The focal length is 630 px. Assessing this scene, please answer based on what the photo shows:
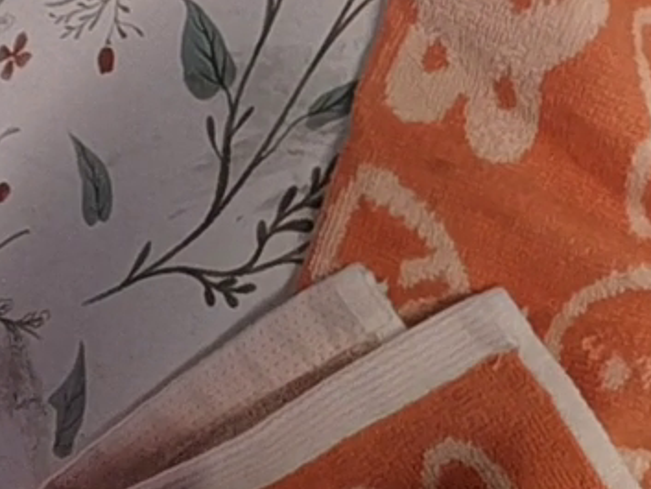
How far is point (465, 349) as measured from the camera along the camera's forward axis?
128 millimetres

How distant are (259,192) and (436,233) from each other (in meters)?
0.044

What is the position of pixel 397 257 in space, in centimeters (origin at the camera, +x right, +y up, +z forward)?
(1.6, -0.3, 13.6)

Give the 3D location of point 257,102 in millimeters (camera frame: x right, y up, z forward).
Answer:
(-17, 35, 153)

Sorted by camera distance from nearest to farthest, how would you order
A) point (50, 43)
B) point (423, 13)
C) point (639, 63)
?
point (639, 63) < point (423, 13) < point (50, 43)

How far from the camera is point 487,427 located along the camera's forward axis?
12.4cm

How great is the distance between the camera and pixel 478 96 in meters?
0.137

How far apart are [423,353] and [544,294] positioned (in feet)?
0.095

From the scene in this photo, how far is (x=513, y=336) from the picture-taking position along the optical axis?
127 mm

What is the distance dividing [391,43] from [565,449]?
0.099 meters

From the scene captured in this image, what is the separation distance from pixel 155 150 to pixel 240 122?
24 mm

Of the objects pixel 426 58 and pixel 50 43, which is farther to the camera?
pixel 50 43

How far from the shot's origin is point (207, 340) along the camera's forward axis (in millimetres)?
150

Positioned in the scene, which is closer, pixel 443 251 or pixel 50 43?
pixel 443 251

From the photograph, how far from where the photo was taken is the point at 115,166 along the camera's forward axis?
0.159 meters

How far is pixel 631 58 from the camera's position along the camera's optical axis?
117mm

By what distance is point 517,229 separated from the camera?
0.427 ft

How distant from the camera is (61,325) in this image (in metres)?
0.158

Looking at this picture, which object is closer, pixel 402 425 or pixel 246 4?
pixel 402 425

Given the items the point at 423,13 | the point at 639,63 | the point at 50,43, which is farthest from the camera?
the point at 50,43

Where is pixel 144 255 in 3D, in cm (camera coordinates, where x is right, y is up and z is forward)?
(-4.6, -0.3, 15.5)

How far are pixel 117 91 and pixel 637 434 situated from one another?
15.4 cm

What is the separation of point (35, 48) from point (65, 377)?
0.311 ft
